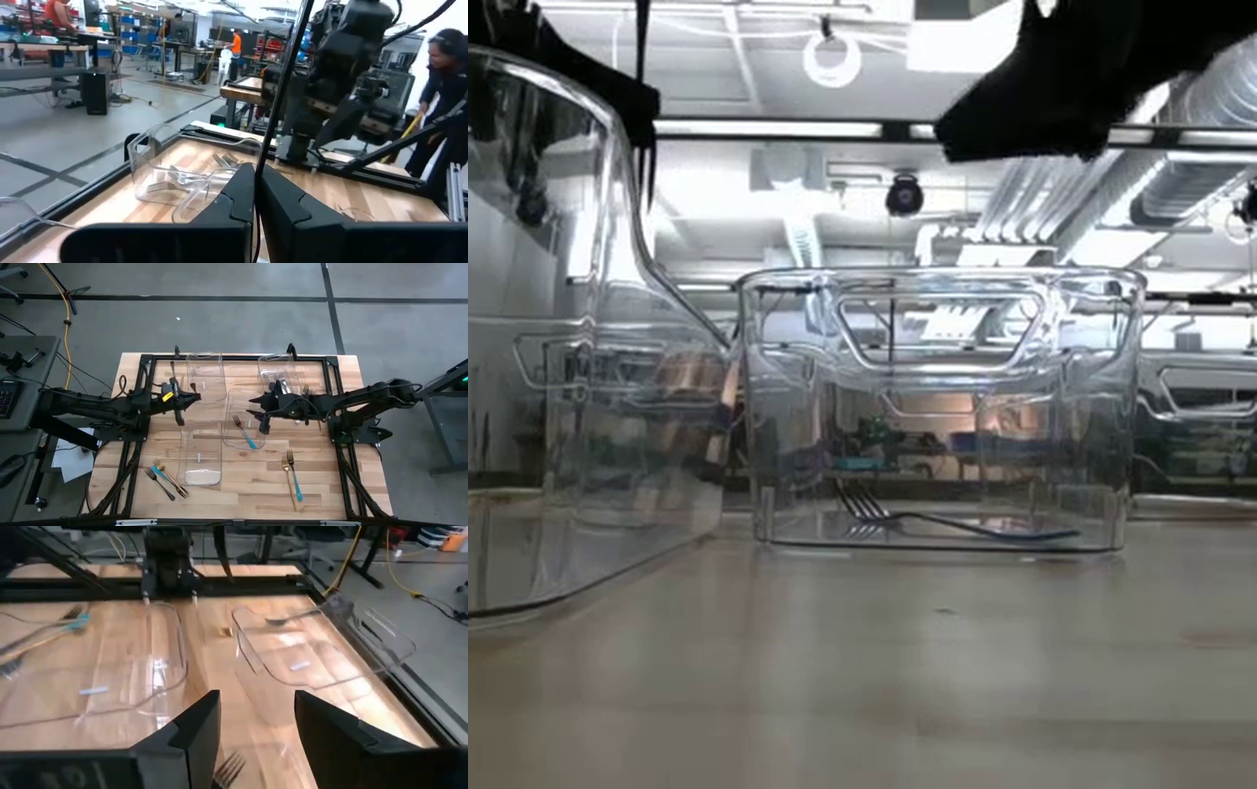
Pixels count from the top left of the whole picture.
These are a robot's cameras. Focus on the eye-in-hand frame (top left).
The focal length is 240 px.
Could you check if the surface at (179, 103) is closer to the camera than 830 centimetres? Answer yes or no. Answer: yes
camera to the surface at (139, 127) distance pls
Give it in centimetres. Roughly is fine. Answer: Roughly 309 centimetres from the viewpoint.
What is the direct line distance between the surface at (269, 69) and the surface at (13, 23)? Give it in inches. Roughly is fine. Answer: roughly 166 inches
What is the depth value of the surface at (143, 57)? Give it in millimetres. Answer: Close to 5772 millimetres.
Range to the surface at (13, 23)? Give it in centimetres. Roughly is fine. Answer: 306 centimetres or so.
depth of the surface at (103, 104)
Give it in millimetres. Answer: 3342 millimetres, roughly.
